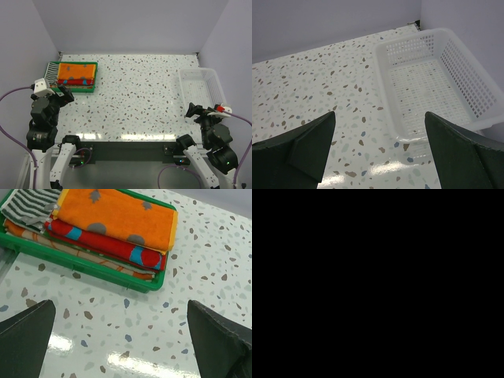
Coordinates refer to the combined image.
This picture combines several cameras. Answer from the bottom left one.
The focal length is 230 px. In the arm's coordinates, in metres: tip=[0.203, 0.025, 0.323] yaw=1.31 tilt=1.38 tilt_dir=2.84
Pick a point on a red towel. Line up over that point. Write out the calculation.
Red towel: pixel (102, 243)
Going straight down, the gripper lands at: (89, 367)
Gap right in the picture ~ 0.000 m
Gap up in the picture ~ 0.220 m
Picture right, in the arm's axes = (cos(yaw), sin(yaw)) = (cos(1.31), sin(1.31)) = (0.258, 0.966)
Picture up, in the arm's axes = (-sin(yaw), cos(yaw)) = (-0.966, 0.258)
Move = gap right * picture right + gap up * picture up = 0.000 * (0.258, 0.966) + 0.220 * (-0.966, 0.258) = (-0.213, 0.057) m
Goal = tip + move = (0.203, 0.025) + (-0.213, 0.057) = (-0.010, 0.082) m
Length of the move = sqrt((-0.213)**2 + 0.057**2) = 0.220 m
Already lined up (within 0.02 m)? 0.220 >= 0.02, so no
